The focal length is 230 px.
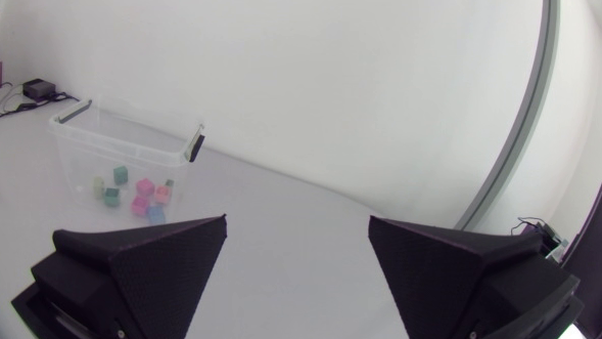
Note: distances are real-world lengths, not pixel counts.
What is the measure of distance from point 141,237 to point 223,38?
0.650m

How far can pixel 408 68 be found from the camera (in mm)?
579

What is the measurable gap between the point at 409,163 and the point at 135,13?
104.5cm

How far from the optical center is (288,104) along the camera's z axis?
63.9 cm

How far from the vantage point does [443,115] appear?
25.16 inches

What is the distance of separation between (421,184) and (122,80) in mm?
1122

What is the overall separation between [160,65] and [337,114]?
22.38 inches

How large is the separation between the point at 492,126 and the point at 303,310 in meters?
0.871

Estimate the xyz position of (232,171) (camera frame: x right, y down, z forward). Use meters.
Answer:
(-0.191, 0.006, 0.632)

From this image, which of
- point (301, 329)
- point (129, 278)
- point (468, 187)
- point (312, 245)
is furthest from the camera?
point (468, 187)

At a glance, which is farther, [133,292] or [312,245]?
[312,245]

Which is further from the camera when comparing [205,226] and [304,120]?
[304,120]

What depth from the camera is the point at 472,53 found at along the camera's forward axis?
53.4cm

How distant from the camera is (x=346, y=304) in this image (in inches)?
14.65

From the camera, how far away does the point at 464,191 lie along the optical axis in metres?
0.770

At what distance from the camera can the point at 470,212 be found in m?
0.549

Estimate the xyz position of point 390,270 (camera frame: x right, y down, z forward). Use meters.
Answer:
(0.035, 0.039, 0.080)

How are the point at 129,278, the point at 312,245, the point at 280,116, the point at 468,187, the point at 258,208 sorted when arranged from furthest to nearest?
the point at 468,187, the point at 280,116, the point at 258,208, the point at 312,245, the point at 129,278

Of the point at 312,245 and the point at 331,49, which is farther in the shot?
the point at 331,49

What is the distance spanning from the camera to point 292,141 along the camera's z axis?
0.689m

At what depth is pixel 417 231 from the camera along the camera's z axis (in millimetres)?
66

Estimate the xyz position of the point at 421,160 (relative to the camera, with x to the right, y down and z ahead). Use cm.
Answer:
(40.7, -2.9, 71.2)

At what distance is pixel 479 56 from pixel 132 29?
1.153 meters
